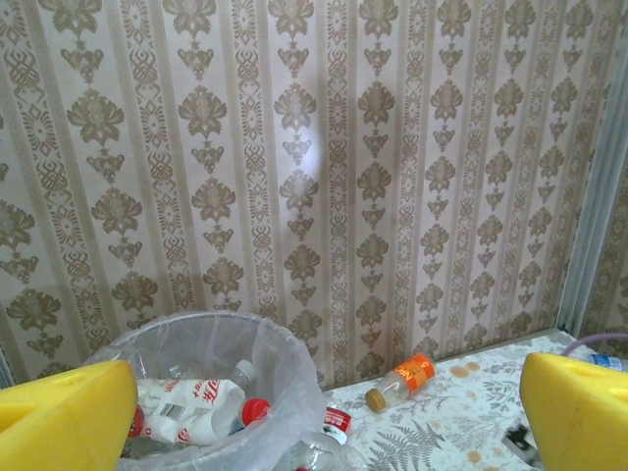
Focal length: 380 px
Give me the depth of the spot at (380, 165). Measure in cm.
68.4 centimeters.
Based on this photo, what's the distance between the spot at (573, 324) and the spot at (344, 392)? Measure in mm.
Roughly 642 millimeters.
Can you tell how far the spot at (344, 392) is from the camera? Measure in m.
The spot at (344, 392) sits about 0.793 meters away.
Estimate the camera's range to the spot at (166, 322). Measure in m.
0.556 meters or so.
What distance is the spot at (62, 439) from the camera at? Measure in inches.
I'd estimate 2.7 inches.
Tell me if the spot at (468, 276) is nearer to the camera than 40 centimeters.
no
